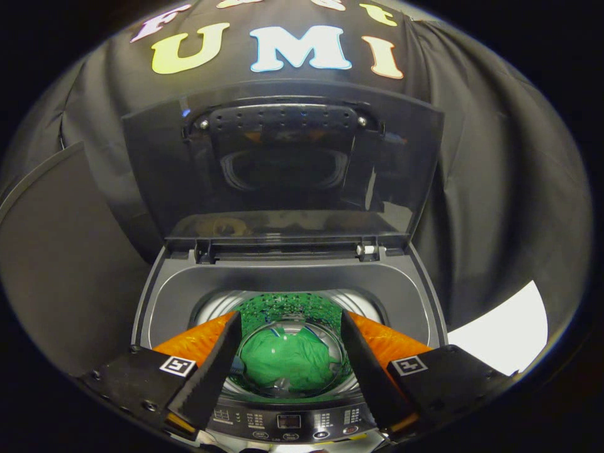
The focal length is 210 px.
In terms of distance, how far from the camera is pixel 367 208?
0.824 feet

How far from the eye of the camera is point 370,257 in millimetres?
271

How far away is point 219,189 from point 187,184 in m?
0.043

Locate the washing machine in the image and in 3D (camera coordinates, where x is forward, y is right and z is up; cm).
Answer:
[152, 307], at (18.8, -18.7, -11.5)

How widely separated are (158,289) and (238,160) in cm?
21.2

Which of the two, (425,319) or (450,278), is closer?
(425,319)

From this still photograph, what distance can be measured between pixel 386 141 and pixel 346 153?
5.0 centimetres

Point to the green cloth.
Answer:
(287, 358)

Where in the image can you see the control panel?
(290, 422)

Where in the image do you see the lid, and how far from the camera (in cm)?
[283, 170], 21.6 cm

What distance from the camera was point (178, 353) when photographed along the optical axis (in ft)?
0.235

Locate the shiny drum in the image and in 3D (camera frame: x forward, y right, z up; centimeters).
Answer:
[214,305], at (27.1, -13.2, -13.6)

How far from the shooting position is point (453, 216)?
2.159 ft

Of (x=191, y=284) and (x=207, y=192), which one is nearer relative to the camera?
(x=207, y=192)

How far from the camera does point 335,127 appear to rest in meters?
0.186

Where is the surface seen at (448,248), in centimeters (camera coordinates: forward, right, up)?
(69.9, 61.6, -9.8)

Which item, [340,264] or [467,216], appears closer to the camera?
[340,264]

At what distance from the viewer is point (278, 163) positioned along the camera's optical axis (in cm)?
21.0

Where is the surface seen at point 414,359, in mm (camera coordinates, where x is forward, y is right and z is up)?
(63, 52, -68)

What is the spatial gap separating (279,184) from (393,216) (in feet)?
0.517

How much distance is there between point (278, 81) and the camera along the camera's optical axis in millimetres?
148

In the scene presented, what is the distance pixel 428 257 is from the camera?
0.849 m
